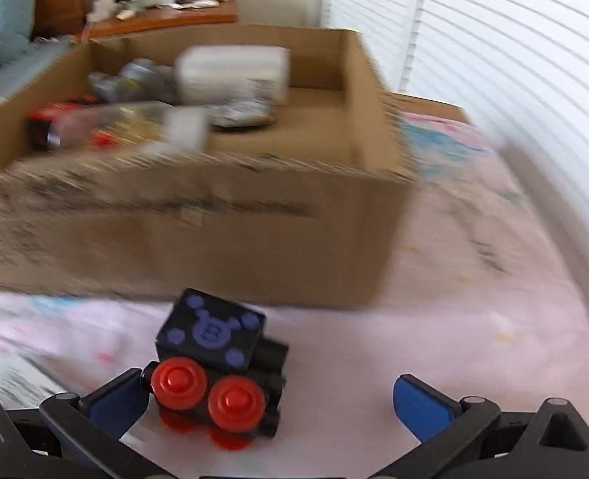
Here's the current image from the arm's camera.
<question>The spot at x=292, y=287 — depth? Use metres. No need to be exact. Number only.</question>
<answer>0.16</answer>
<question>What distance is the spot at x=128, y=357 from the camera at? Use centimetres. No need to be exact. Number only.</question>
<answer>15</answer>
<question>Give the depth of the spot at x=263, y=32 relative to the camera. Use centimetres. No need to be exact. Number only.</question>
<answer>30</answer>
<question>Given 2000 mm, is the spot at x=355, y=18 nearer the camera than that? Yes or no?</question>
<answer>yes</answer>
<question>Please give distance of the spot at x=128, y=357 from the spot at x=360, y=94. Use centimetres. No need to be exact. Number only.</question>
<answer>22</answer>
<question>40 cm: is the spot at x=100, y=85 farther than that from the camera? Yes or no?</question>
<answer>no</answer>
